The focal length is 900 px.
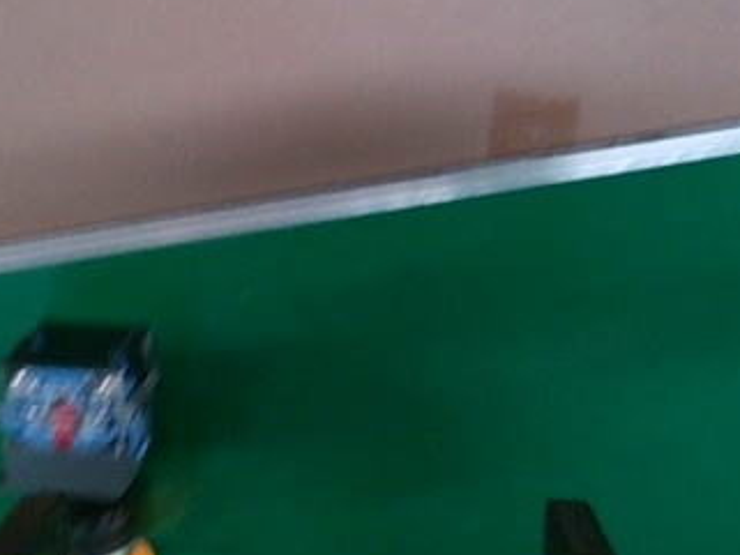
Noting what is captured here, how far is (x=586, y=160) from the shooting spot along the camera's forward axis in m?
0.236

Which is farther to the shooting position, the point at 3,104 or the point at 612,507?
the point at 3,104

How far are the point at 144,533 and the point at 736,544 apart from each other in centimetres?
17.6

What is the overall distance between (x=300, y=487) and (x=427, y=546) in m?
0.042

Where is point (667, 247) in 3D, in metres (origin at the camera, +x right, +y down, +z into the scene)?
(0.079, -0.008, 0.236)

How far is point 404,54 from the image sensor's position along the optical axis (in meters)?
0.294

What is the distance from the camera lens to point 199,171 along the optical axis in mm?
313

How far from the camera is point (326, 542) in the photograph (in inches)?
10.80

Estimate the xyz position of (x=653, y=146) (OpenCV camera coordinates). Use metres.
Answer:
(0.075, -0.035, 0.234)

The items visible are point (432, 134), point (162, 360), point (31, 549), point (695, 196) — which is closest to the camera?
point (31, 549)

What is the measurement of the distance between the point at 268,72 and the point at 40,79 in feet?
0.266

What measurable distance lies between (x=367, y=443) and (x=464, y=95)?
11.9 cm

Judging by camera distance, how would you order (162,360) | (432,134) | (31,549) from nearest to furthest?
1. (31,549)
2. (162,360)
3. (432,134)

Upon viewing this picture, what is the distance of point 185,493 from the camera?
0.895ft

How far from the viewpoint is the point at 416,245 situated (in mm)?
242

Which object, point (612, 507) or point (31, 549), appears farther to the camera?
point (612, 507)

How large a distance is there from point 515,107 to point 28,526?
209mm

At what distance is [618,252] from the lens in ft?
0.778

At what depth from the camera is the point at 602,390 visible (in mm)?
251

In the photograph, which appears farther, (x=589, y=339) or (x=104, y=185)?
(x=104, y=185)

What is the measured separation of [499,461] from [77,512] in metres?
0.117

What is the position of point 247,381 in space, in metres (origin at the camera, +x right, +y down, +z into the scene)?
(-0.035, 0.029, 0.259)

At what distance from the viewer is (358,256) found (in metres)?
0.244
